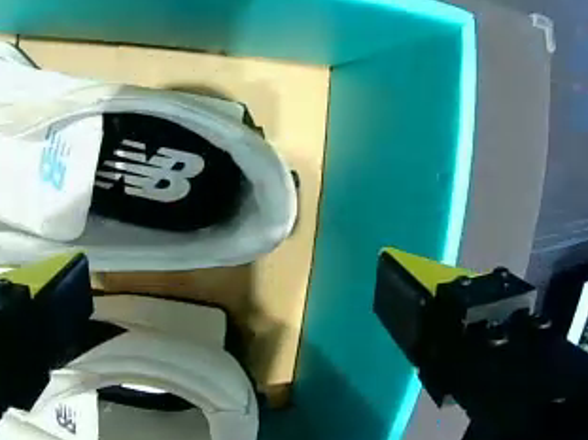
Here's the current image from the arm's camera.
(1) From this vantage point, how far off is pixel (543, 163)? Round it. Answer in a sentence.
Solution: Pixel (543, 163) has a depth from the camera of 38 cm.
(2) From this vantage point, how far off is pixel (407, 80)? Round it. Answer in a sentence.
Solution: Pixel (407, 80) has a depth from the camera of 18 cm.
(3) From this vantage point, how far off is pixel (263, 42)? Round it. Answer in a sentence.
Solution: Pixel (263, 42) has a depth from the camera of 20 cm.
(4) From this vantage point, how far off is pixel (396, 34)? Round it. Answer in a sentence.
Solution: Pixel (396, 34) has a depth from the camera of 16 cm.
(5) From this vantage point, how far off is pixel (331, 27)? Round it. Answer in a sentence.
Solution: Pixel (331, 27) has a depth from the camera of 16 cm.
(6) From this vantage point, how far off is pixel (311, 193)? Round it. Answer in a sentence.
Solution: Pixel (311, 193) has a depth from the camera of 28 cm.
